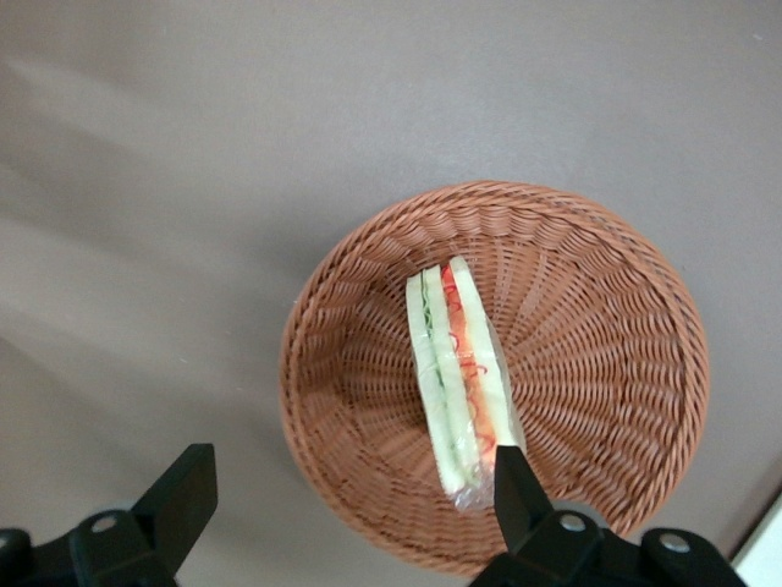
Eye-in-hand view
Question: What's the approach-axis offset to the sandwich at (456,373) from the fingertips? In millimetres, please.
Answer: Approx. 122 millimetres.

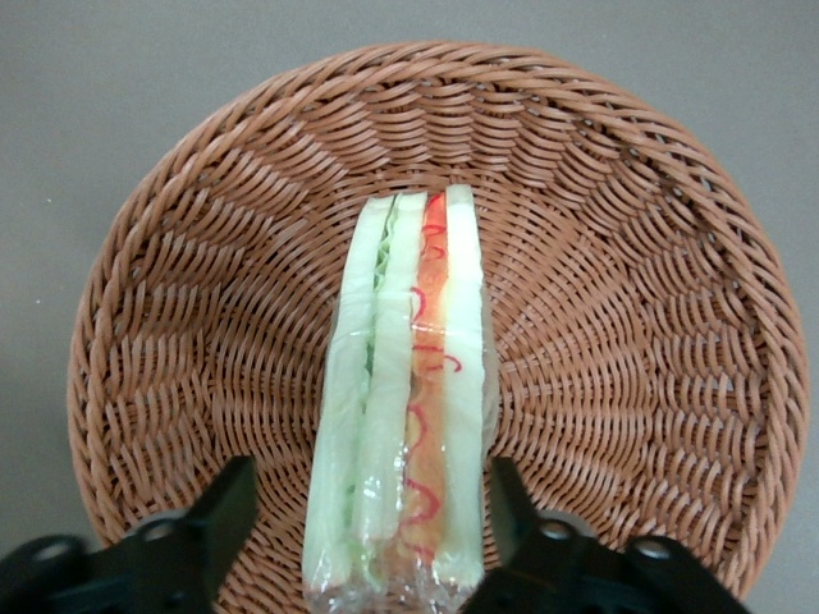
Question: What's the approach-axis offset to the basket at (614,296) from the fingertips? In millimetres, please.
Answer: Approx. 75 millimetres.

